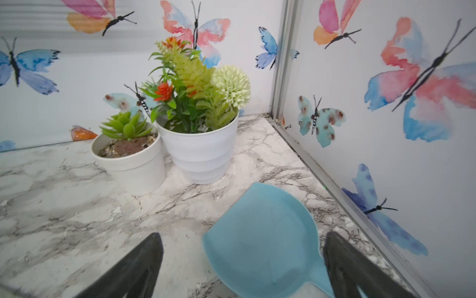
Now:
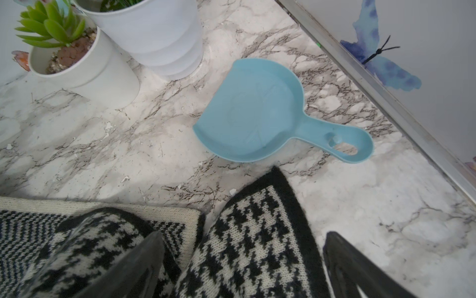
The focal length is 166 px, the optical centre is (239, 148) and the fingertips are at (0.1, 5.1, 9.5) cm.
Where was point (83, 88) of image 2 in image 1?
[120, 173]
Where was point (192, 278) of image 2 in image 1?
out of view
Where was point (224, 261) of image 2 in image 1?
out of view
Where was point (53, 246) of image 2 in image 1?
out of view
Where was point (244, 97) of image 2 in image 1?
[258, 219]
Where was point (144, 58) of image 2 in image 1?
[181, 163]
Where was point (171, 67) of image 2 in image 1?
[200, 174]
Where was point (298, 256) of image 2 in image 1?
out of view
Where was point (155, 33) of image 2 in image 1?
[201, 151]
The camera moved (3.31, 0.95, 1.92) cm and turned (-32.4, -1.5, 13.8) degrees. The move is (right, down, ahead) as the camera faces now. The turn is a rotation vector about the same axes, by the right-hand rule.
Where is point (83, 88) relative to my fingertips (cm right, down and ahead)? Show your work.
Match in image 1: (120, 173)
Lens distortion: small
Without the rotation = (120, 173) rotated by (32.4, 1.5, -13.8) degrees = (121, 105)
Shift in x = 121 - 83 = 38 px
Pixels from centre = 121 - 239 = -118 px
Depth = (focal length * move right - pixels from centre * move ahead) / shift = (166 * 3.31 - (-118) * 1.92) / 38 = (549.46 - (-226.56)) / 38 = 776.02 / 38 = 20.4 cm
Right of the camera: about -19.2 cm
Down from the camera: about -6.8 cm
From the fingertips = (right, down, depth) - fingertips = (-19.2, -6.8, 20.4) - (0.1, 5.1, 9.5) = (-19.3, -11.9, 10.9) cm
Between the fingers? no
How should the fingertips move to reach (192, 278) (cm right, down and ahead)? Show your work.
Match in image 1: out of view, so can't triangulate
Estimated depth: about 14.8 cm
Right of the camera: about -4.2 cm
Down from the camera: about 10.8 cm
From the fingertips = (right, down, depth) - fingertips = (-4.2, 10.8, 14.8) - (0.1, 5.1, 9.5) = (-4.3, 5.7, 5.3) cm
Between the fingers? no
